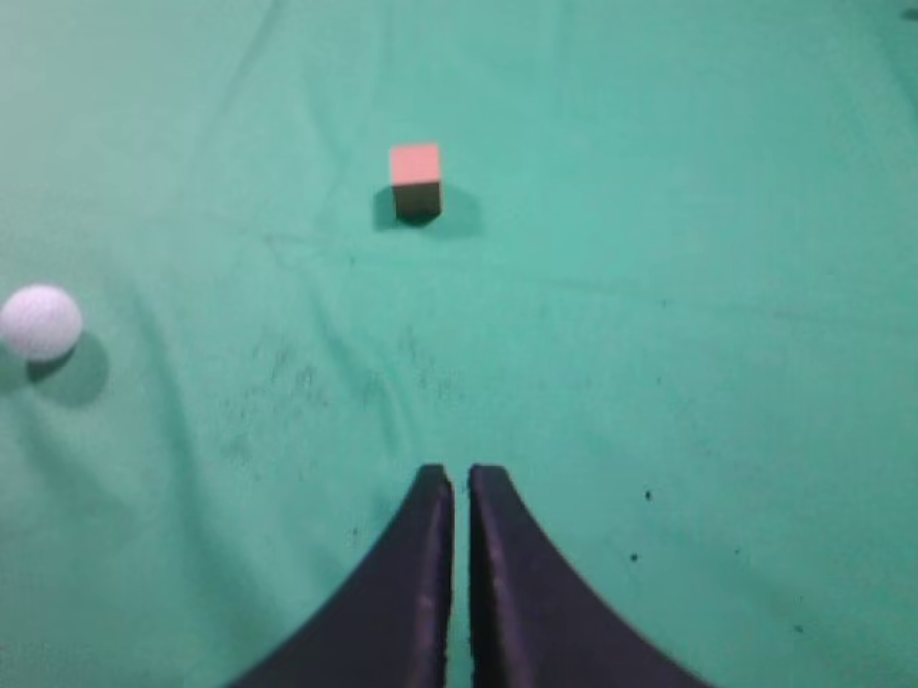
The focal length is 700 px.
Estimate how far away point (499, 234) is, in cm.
44.6
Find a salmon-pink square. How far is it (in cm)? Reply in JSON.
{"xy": [416, 164], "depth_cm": 44.2}
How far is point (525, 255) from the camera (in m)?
0.436
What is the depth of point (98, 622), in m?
0.331
